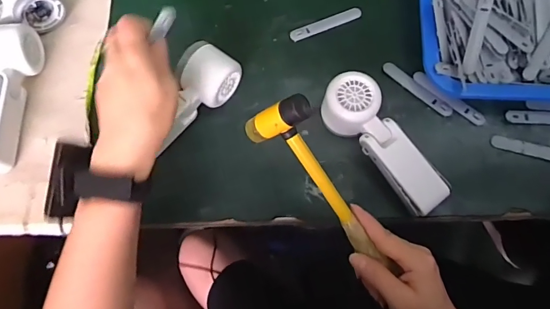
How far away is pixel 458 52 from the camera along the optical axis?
46.6 centimetres

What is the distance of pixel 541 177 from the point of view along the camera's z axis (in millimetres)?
457

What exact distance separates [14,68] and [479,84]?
521 mm

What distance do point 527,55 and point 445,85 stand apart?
0.337ft

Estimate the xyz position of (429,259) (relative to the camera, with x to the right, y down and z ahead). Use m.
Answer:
(0.140, 0.095, 0.373)

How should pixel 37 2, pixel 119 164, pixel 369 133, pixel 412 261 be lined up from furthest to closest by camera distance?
pixel 37 2 → pixel 369 133 → pixel 412 261 → pixel 119 164

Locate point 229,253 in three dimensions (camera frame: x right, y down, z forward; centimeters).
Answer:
(-7.4, 16.3, 67.5)

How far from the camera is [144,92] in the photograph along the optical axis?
0.341 metres

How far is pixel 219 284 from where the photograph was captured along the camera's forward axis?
0.656 meters

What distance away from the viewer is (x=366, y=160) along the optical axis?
1.473 feet

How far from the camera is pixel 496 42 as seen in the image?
1.517 ft

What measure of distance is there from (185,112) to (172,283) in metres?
0.412

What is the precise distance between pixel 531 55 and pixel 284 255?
0.449 metres

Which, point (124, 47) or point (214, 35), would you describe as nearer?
point (124, 47)

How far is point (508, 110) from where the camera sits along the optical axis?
0.482 metres

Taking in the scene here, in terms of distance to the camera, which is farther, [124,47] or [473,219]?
[473,219]

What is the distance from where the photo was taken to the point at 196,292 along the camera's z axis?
0.662 meters

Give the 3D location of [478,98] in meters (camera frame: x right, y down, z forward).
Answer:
(0.236, -0.065, 0.479)

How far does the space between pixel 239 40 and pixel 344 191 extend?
0.738 feet

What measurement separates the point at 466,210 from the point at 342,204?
0.159 metres

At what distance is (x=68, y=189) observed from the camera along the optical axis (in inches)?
13.50

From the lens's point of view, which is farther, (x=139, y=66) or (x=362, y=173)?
(x=362, y=173)

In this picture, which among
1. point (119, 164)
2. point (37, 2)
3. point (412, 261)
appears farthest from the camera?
point (37, 2)
